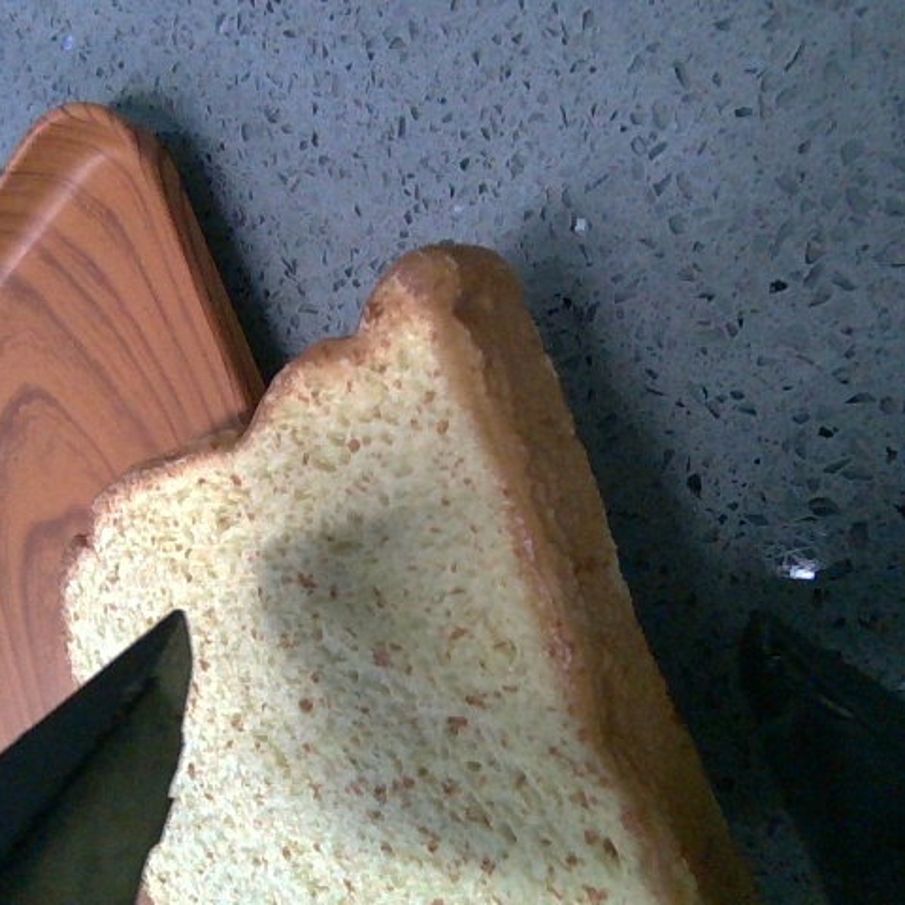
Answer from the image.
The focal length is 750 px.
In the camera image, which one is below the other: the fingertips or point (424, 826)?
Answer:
Point (424, 826).
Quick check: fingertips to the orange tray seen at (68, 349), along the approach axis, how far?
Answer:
~10.1 cm.
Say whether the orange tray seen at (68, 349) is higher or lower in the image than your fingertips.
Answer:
Higher.
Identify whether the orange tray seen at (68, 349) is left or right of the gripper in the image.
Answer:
Left.
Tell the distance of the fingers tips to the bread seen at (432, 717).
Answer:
~1.2 cm.
